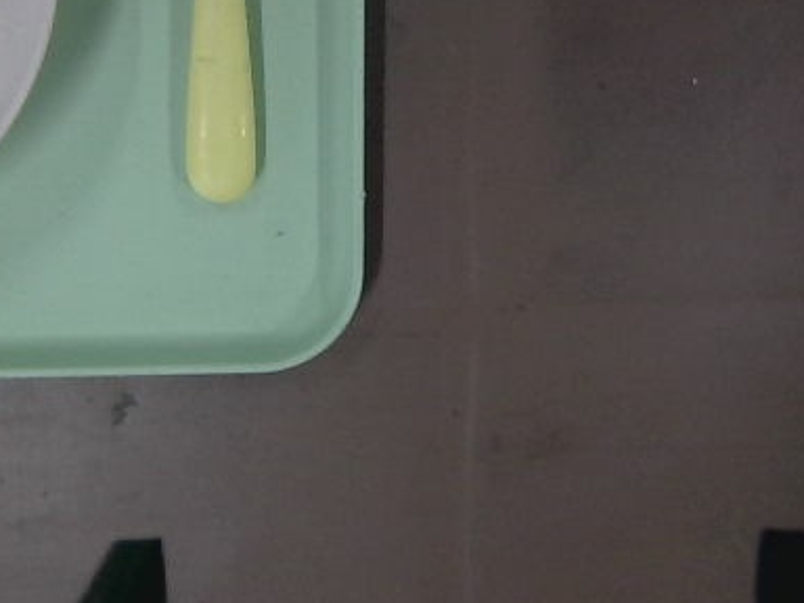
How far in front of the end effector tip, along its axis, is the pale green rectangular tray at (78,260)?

16.7 centimeters

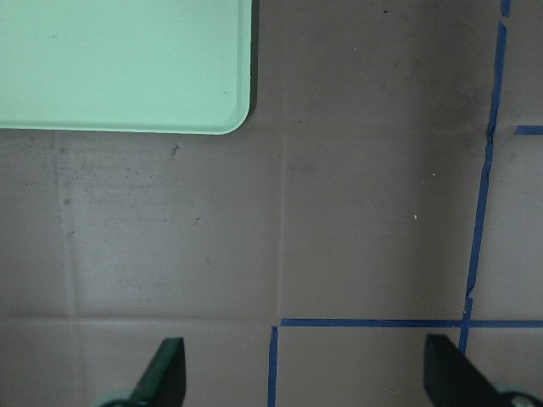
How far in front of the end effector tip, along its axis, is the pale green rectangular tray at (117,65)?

27.1 centimeters

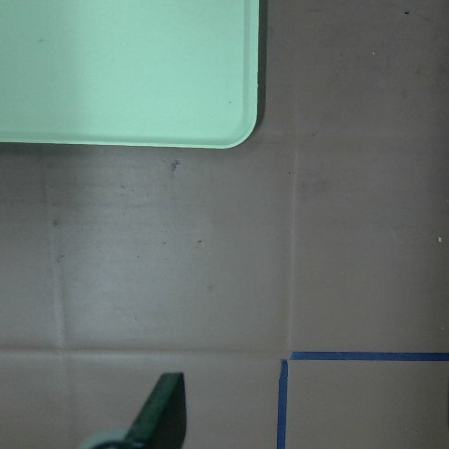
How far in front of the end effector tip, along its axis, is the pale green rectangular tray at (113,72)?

27.2 centimeters

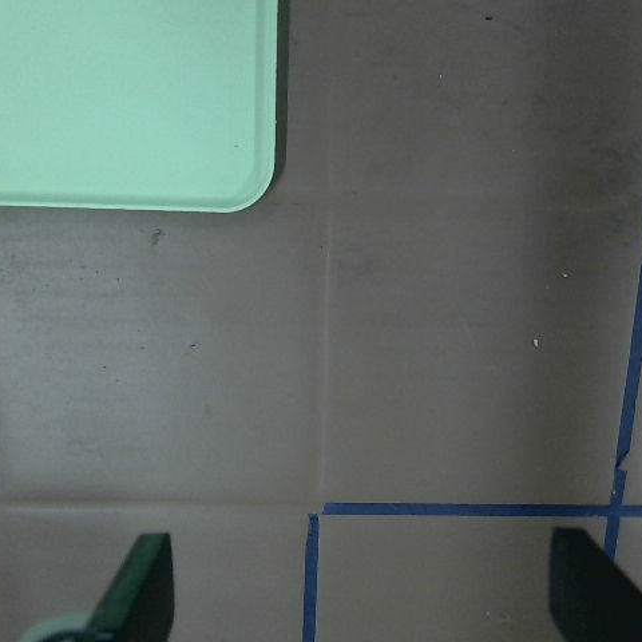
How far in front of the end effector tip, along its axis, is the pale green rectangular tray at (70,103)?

27.1 centimeters

